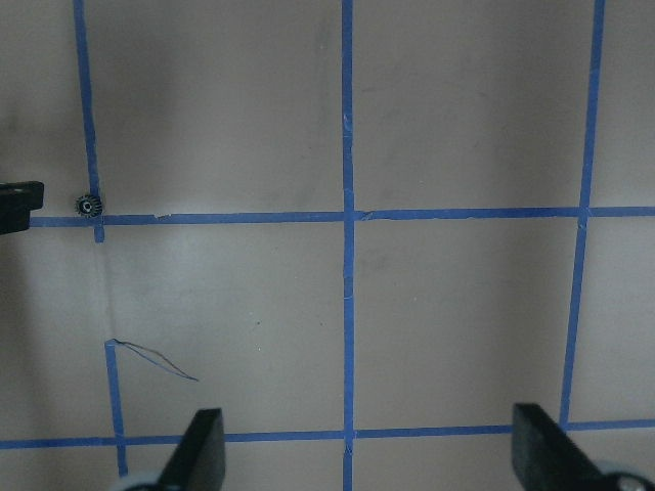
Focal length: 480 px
What depth would a depth sensor at the camera report for the surface at (132,359)?

Somewhere near 494 millimetres.

What depth would a depth sensor at the camera report for the surface at (532,436)?

Somewhere near 130 millimetres.

What depth would a depth sensor at the camera report for the surface at (380,415)?

Somewhere near 518 millimetres.

What depth would a depth sensor at the camera report for the surface at (129,36)?

Somewhere near 433 millimetres.

What depth would a depth sensor at the camera report for the surface at (362,400)?

Somewhere near 514 millimetres.

What depth would a depth sensor at the camera report for the surface at (317,378)?

Somewhere near 507 millimetres.

How far is the surface at (516,331) from me, looking through this camera?

506 millimetres, roughly.

Kindly provide the distance between the surface at (317,378) and the surface at (129,36).

381 millimetres

